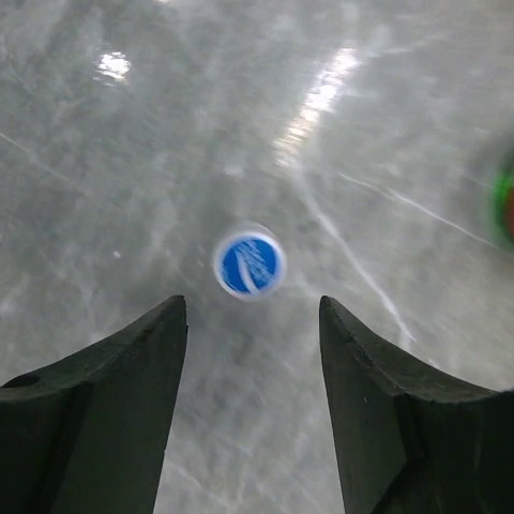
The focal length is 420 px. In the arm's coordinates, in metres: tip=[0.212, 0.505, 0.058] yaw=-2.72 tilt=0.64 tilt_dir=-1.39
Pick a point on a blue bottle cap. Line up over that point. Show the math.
Blue bottle cap: at (250, 259)
Going straight down, the gripper lands at: (242, 283)
Offset right in the picture ~ 0.004 m
Offset up in the picture ~ 0.010 m
Picture right, in the arm's axes = (cos(yaw), sin(yaw)) = (cos(-2.72), sin(-2.72)) = (-0.912, -0.409)
Picture up, in the arm's axes = (-sin(yaw), cos(yaw)) = (0.409, -0.912)
Move = offset right * picture right + offset up * picture up = 0.004 * (-0.912, -0.409) + 0.010 * (0.409, -0.912) = (0.000, -0.011) m
New position = tip + move = (0.212, 0.505) + (0.000, -0.011) = (0.212, 0.494) m
Distance to move = sqrt(0.000**2 + (-0.011)**2) = 0.011 m
Lined up already (within 0.02 m)? 0.011 < 0.02, so yes
